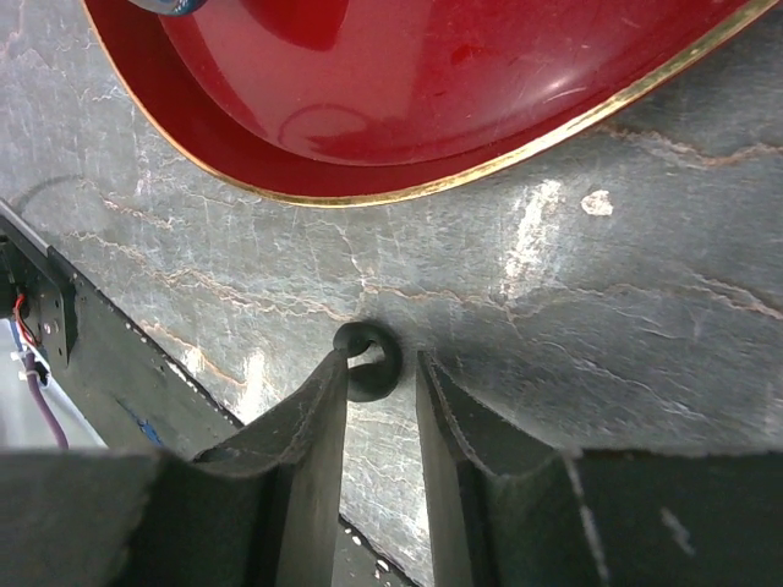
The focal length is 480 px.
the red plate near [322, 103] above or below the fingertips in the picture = above
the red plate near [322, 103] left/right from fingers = 19 millimetres to the left
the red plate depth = 153 millimetres
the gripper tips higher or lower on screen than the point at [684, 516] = higher
